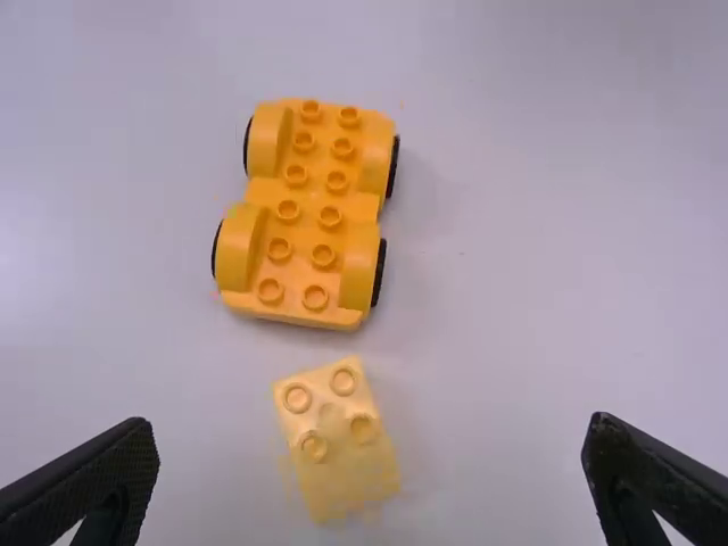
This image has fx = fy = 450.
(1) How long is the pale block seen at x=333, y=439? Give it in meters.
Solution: 0.052 m
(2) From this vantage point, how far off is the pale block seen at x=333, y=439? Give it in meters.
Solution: 0.147 m
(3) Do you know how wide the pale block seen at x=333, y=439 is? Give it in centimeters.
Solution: 3.2 cm
